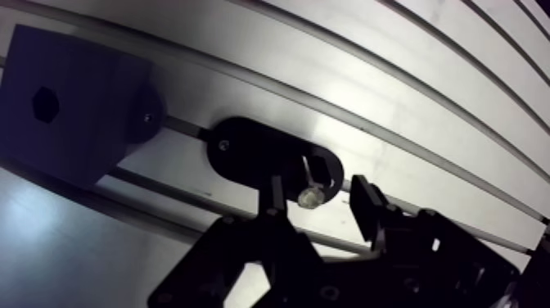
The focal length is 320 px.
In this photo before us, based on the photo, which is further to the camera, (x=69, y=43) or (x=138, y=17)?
(x=138, y=17)

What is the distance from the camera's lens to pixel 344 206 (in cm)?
24.8

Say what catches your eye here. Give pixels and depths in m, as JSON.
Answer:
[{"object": "blue-grey block", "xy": [81, 115], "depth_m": 0.141}, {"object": "black oval holder", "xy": [245, 151], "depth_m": 0.216}, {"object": "small silvery bolt", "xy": [308, 196], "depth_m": 0.186}]

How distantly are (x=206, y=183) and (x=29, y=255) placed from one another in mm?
185

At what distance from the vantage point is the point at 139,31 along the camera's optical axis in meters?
0.201

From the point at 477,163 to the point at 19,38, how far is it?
376 millimetres

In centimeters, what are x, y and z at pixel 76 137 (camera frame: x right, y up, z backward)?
(-9.8, 1.0, -14.4)

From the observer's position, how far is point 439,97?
242mm

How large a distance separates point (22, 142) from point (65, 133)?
3.2cm

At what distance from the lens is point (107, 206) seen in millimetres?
223

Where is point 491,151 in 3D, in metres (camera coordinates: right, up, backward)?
(0.230, 0.005, -0.256)

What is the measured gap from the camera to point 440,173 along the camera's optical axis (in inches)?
9.94

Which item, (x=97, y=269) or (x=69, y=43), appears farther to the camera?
(x=97, y=269)

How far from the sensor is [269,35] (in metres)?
0.209

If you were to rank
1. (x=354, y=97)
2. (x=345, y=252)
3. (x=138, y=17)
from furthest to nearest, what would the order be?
(x=345, y=252)
(x=354, y=97)
(x=138, y=17)

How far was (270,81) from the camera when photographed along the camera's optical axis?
0.732 ft

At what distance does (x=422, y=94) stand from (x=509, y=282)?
7.30 inches

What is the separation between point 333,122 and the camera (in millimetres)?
229
